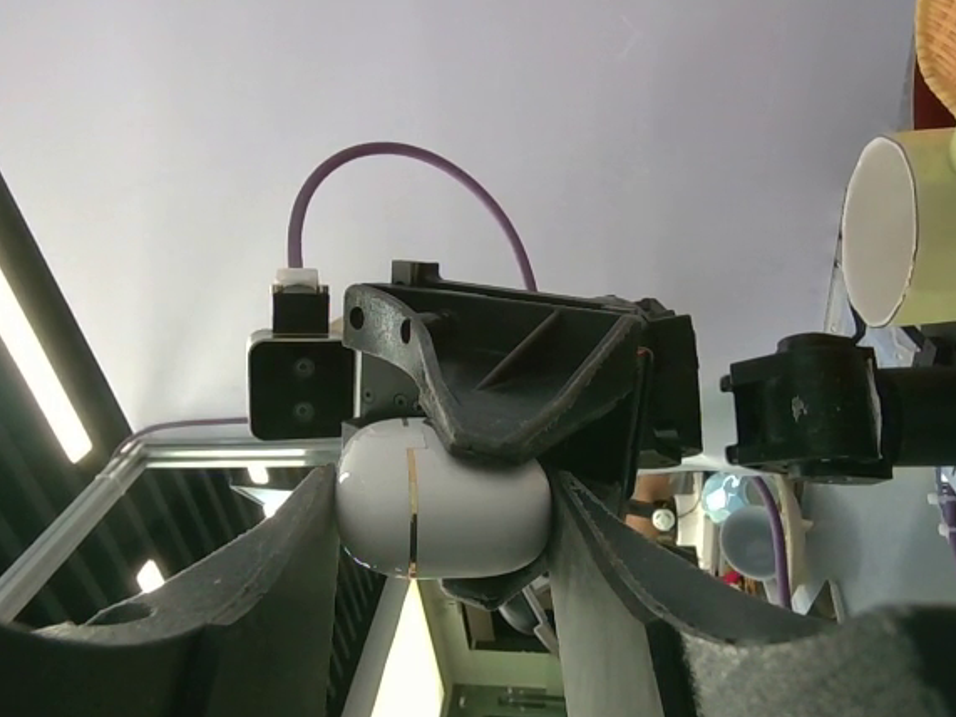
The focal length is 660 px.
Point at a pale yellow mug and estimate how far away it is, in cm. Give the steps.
Location: (914, 225)
Edge pixels: (919, 131), (919, 325)
Apparent size = 325 − 131 = 194 px
Actual size ≈ 8.0 cm
Depth = focal length × actual size / apparent size = 660 × 8.0 / 194 = 27.2 cm
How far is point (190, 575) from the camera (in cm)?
8.6
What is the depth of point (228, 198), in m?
0.725
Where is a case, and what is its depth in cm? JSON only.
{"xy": [446, 498], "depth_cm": 12.2}
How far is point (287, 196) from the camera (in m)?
0.715
